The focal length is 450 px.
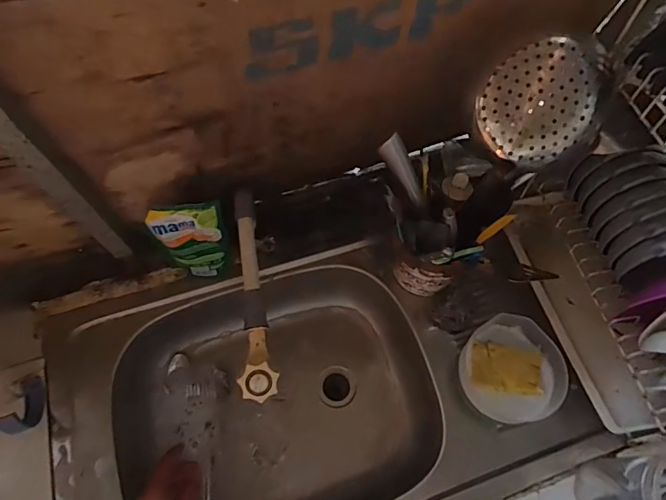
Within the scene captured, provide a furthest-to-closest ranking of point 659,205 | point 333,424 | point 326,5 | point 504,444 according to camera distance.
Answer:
point 333,424 → point 504,444 → point 659,205 → point 326,5

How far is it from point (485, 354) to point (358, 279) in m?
0.269

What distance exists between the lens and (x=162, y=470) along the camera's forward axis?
575mm

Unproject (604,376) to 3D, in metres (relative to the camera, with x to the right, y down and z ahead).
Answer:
(0.409, 0.191, 0.684)

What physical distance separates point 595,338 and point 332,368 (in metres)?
0.431

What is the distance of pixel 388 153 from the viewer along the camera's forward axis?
0.550 meters

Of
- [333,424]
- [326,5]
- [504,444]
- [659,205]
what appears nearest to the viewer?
[326,5]

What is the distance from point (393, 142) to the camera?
0.539 metres

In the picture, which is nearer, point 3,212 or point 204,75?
point 204,75

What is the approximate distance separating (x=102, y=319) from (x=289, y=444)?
0.367 meters

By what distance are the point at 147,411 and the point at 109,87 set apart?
0.526 m

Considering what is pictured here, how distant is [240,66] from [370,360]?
0.537 meters

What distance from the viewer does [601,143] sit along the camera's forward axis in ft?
1.884

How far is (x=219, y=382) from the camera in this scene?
0.782 metres

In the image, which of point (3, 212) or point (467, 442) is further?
point (467, 442)

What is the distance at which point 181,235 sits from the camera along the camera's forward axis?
66.8 cm

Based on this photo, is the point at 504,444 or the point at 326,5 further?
the point at 504,444

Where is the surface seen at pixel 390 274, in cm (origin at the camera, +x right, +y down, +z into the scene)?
(9.9, 4.2, 77.5)

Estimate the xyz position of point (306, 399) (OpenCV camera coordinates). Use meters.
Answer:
(-0.046, 0.260, 0.788)

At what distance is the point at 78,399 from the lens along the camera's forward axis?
67.4 cm

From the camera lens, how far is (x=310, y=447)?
753 millimetres

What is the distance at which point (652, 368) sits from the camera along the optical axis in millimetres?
607

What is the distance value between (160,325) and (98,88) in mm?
415
